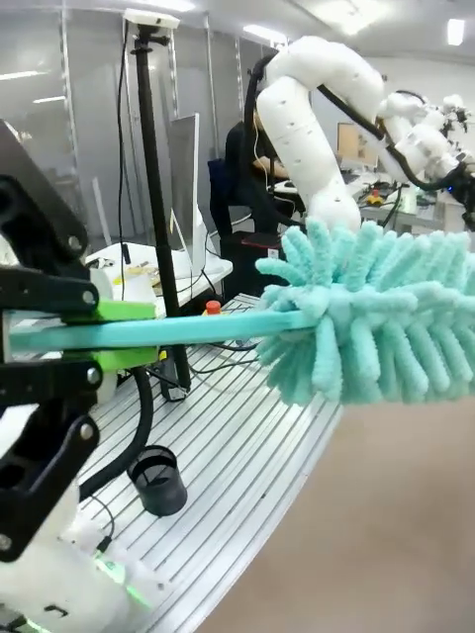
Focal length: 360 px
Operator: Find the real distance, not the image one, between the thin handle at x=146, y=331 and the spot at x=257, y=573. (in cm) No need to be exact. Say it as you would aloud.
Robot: thirty-four centimetres
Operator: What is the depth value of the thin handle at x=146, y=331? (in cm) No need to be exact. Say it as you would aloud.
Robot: thirteen centimetres
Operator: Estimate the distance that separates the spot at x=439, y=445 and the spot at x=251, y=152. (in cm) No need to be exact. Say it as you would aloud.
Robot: two hundred twenty-nine centimetres
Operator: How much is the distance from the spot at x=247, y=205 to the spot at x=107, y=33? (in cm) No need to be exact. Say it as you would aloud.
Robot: one hundred ninety-four centimetres
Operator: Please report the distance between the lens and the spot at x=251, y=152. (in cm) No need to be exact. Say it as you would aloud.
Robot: two hundred twenty-nine centimetres
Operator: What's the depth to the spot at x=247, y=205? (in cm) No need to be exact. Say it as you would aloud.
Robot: two hundred seventy-two centimetres
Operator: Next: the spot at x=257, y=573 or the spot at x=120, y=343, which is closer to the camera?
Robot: the spot at x=120, y=343
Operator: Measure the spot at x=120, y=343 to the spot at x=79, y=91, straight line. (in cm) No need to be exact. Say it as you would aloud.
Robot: three hundred centimetres
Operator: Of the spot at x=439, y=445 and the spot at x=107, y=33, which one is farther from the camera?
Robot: the spot at x=107, y=33
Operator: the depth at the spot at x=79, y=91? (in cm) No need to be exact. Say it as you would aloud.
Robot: two hundred twenty-four centimetres
